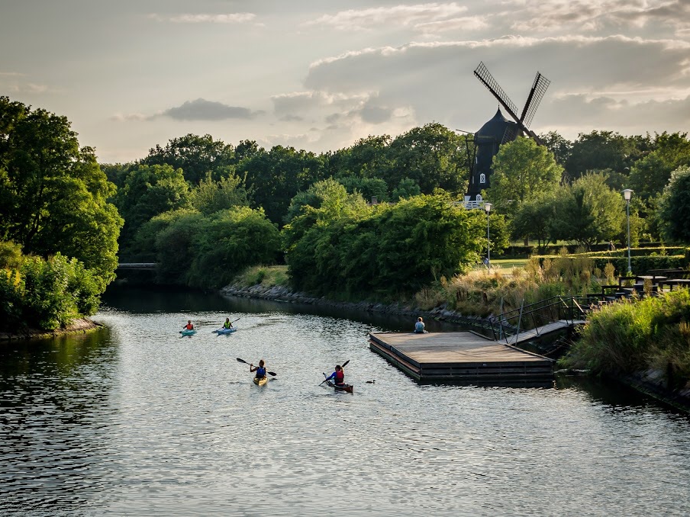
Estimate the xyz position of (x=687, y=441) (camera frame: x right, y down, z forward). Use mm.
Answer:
(10573, 5647, 26122)

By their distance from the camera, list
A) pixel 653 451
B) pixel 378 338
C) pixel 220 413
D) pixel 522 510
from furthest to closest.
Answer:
1. pixel 378 338
2. pixel 220 413
3. pixel 653 451
4. pixel 522 510

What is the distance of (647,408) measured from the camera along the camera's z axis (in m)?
31.0

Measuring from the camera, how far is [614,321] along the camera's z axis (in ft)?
123

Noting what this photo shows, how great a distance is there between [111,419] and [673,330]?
2235 centimetres

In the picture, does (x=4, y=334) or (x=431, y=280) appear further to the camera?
(x=431, y=280)

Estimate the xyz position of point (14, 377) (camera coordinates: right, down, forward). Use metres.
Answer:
(-15.93, 5.75, 40.41)

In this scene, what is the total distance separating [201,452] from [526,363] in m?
17.4

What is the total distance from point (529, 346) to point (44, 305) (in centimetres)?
3279

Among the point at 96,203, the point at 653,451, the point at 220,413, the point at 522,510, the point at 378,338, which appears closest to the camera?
the point at 522,510

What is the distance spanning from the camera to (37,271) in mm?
57667

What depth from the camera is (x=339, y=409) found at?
32156 mm

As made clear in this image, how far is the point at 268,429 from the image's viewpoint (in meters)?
29.2

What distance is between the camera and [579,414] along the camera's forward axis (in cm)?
3046

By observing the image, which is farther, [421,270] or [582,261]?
[421,270]

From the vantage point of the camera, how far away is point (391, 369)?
4143 centimetres

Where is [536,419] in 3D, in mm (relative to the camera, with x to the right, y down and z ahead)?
(6762, 5688, 29741)

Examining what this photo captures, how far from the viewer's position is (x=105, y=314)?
7878 centimetres

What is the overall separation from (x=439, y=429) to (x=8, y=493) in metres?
13.7

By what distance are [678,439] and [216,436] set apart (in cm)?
1488

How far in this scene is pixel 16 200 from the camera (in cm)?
6930

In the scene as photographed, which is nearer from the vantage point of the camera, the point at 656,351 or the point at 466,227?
the point at 656,351

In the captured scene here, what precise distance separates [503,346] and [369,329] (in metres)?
18.5
